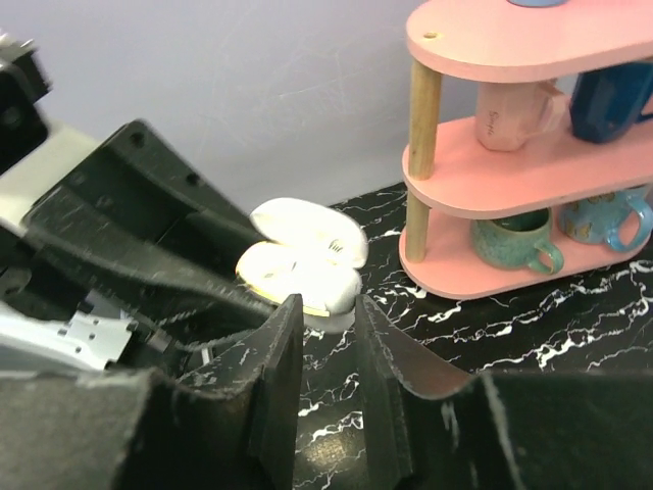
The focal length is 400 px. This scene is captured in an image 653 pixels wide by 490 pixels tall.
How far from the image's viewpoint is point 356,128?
701mm

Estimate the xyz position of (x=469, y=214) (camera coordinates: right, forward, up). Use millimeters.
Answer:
(158, 453, 39)

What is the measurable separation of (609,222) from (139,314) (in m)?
0.607

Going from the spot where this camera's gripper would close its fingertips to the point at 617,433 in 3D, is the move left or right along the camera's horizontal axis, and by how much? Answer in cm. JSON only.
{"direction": "right", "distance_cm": 2.4}

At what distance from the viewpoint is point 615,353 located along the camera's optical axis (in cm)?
51.9

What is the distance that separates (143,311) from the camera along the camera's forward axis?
196 mm

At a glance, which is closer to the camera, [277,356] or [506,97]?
[277,356]

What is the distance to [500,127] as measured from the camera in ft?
1.525

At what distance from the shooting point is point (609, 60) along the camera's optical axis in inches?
12.84

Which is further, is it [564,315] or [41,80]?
[564,315]

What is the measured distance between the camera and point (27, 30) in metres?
0.470

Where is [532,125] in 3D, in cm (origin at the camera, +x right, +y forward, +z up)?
(22.7, 44.7, 14.0)

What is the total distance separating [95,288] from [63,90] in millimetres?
475

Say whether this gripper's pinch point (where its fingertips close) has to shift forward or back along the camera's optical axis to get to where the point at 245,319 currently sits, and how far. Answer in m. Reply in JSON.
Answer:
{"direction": "forward", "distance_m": 0.033}

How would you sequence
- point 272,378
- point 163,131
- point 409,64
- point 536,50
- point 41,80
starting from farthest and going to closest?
point 409,64, point 163,131, point 536,50, point 41,80, point 272,378

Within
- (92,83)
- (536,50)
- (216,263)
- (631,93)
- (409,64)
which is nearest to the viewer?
(216,263)

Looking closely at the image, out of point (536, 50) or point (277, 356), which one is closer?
point (277, 356)

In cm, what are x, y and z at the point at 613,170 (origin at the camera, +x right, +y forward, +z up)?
(33.0, 46.1, 9.1)

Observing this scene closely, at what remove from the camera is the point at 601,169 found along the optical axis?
46.4 cm

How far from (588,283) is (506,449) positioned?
2.205ft

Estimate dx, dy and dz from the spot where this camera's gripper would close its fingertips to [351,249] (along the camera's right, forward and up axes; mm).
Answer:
(10, 8, 19)

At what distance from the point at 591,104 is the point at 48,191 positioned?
0.531 m

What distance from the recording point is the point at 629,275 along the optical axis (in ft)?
1.936

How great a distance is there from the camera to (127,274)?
0.173 m

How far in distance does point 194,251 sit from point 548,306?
53.2cm

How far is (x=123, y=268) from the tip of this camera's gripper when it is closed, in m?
0.092

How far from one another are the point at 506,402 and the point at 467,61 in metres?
0.359
